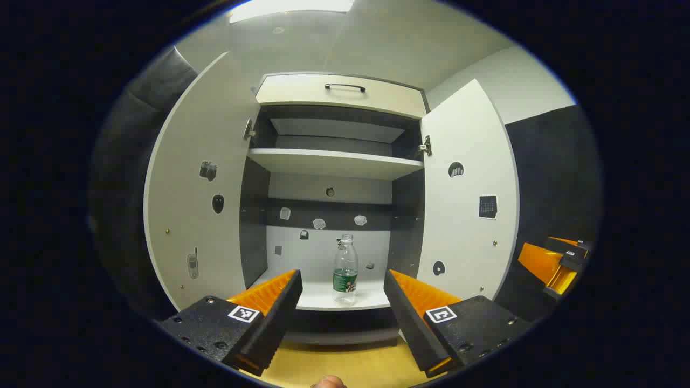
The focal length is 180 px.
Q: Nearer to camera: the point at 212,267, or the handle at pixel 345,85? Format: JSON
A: {"value": "point at 212,267"}
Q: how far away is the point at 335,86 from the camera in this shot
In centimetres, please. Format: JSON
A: {"value_cm": 41.1}
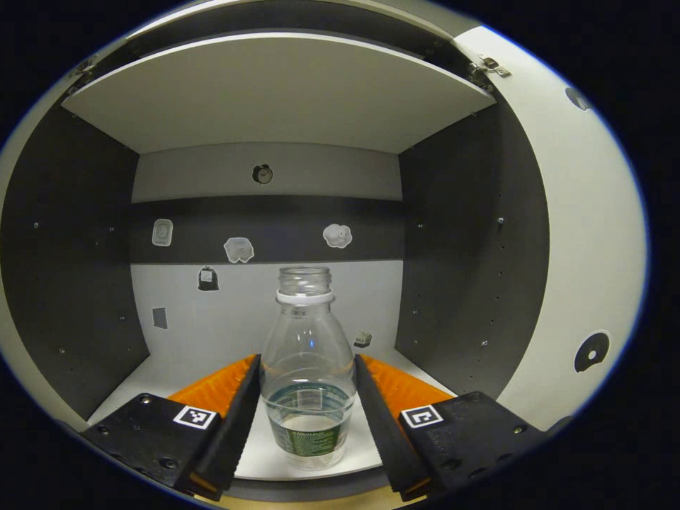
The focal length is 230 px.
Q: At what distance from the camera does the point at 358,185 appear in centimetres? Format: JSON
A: {"value_cm": 36.1}
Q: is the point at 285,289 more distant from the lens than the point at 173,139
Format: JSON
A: {"value": false}
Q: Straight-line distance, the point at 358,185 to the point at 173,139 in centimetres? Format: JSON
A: {"value_cm": 32.5}
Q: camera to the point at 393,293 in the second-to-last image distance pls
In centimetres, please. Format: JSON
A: {"value_cm": 11.2}
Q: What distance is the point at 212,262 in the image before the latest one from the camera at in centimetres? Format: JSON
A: {"value_cm": 22.2}
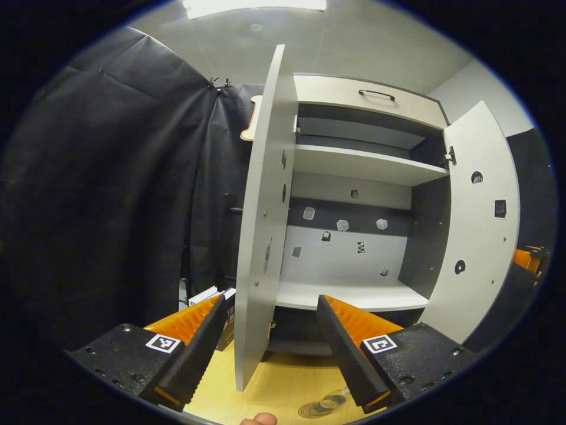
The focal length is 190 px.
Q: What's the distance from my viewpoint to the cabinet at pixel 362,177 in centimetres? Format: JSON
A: {"value_cm": 65.9}
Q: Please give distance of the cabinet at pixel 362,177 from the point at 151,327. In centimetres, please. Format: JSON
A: {"value_cm": 73.7}
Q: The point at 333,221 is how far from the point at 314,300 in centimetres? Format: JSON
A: {"value_cm": 34.9}
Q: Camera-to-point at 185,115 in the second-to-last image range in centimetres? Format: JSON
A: {"value_cm": 19.2}
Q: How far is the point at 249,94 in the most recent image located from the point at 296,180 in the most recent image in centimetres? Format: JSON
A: {"value_cm": 59.5}
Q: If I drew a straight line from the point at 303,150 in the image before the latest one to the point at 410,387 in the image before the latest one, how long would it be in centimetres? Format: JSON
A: {"value_cm": 37.5}
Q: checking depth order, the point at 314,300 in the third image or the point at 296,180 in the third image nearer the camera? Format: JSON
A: {"value": "point at 314,300 in the third image"}
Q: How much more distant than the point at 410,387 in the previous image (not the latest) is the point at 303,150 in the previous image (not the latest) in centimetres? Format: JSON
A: {"value_cm": 23.6}
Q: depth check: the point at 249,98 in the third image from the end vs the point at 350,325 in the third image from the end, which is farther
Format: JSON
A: {"value": "point at 350,325 in the third image from the end"}
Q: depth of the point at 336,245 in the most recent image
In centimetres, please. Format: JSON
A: {"value_cm": 68.0}
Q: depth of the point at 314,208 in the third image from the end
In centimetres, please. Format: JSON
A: {"value_cm": 64.0}
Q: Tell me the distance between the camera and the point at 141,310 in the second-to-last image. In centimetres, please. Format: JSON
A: {"value_cm": 27.0}
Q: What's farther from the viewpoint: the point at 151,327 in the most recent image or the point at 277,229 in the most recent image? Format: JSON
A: {"value": "point at 277,229 in the most recent image"}
